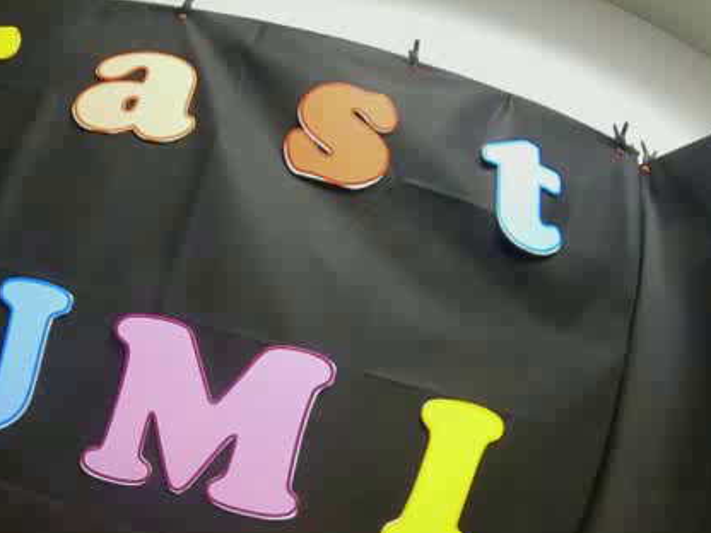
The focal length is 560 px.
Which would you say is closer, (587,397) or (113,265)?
(113,265)

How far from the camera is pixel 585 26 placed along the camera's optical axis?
147.8 cm

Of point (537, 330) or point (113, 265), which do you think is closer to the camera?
point (113, 265)

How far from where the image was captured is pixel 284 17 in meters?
1.162

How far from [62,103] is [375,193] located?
0.616 metres

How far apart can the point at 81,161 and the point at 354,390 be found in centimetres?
65.5

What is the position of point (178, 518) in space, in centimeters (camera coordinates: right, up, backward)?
(-25.7, -44.3, -74.6)

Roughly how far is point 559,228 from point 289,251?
585 mm

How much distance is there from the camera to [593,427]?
1015 millimetres

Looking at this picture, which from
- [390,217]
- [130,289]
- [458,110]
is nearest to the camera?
[130,289]

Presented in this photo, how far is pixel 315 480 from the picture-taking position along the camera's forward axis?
826 millimetres

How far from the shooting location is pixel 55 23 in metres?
0.989

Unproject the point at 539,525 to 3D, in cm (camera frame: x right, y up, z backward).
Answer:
(38.2, -52.8, -92.2)

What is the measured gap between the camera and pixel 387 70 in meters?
1.131

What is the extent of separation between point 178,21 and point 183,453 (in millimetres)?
980

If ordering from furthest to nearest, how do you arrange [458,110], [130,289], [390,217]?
[458,110] → [390,217] → [130,289]

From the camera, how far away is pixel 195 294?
86.5 cm

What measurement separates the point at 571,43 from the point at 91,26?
1.254 m

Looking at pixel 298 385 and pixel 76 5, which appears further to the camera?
pixel 76 5

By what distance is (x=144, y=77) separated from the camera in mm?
981

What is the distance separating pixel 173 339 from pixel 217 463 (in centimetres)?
23.7

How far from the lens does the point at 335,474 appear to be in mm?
839

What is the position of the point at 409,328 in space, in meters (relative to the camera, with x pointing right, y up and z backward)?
(0.094, -0.118, -0.949)
